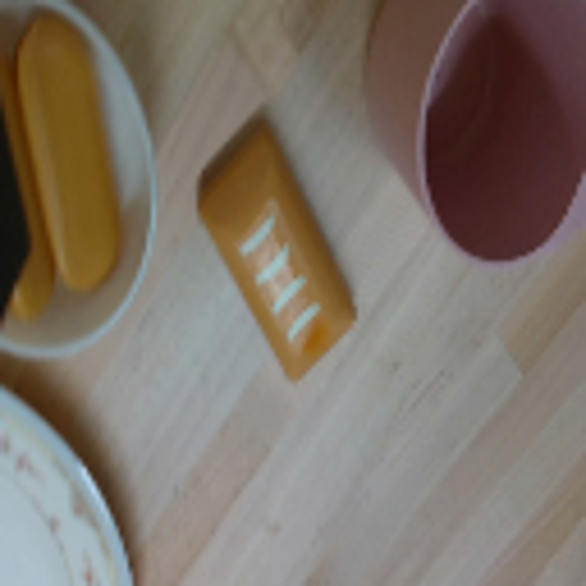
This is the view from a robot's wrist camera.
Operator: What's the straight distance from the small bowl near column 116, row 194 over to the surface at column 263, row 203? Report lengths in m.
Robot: 0.076 meters
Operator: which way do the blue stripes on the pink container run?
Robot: The pink container has no blue stripes, it's plain pink.
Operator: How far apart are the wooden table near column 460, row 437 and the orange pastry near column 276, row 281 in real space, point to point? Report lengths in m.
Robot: 0.147 meters
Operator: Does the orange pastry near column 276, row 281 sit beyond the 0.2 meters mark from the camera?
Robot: yes
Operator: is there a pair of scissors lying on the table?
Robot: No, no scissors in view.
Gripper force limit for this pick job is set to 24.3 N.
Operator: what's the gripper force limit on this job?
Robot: 24.3 N
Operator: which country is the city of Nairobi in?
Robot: Kenya
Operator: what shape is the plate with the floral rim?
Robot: It looks round, though only part of it is in view.
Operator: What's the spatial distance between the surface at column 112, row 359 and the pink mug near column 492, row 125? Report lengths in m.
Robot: 0.230 meters
